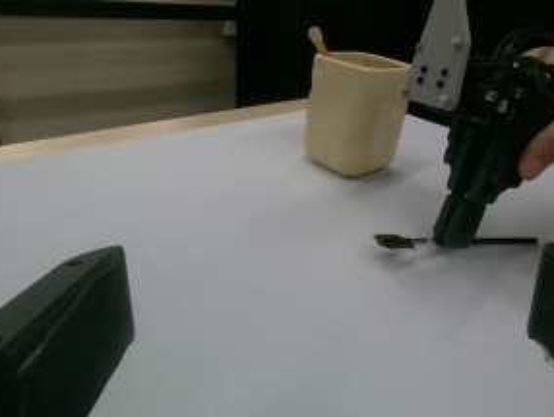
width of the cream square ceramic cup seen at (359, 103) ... 9.4 cm
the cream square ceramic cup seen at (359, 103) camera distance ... 39.2 cm
